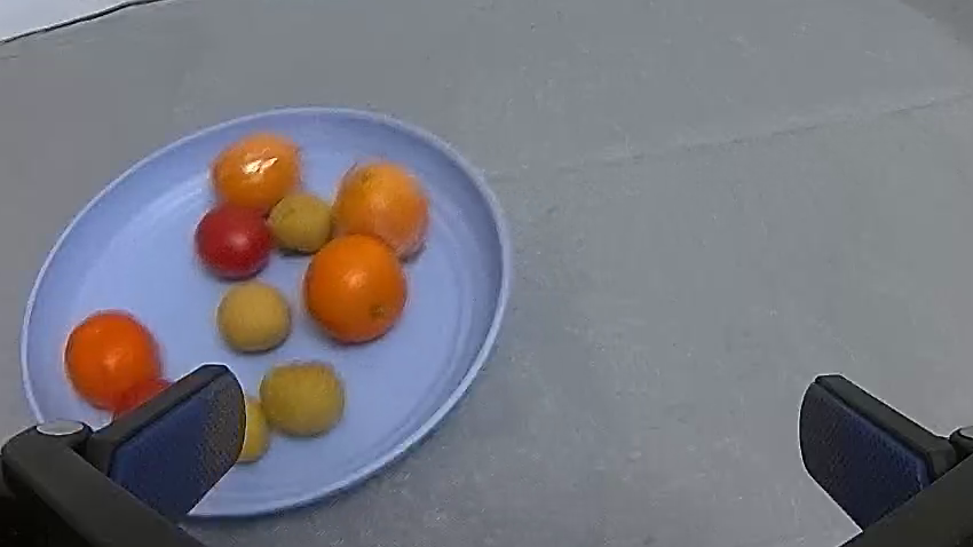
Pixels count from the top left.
Prompt: How wide should I open the fingers to get around the orange at (356, 279)? Roughly is fine.
Response: 4cm

Prompt: please estimate depth for the orange at (356, 279)
Roughly is fine.
Response: 30cm

Prompt: Estimate the real-world distance between the orange at (356, 279) and the blue plate at (127, 248). Roughly is fine.
Response: 13cm

Prompt: Could you estimate how far the tomato at (229, 238) is from the camera? Roughly is fine.
Response: 33cm

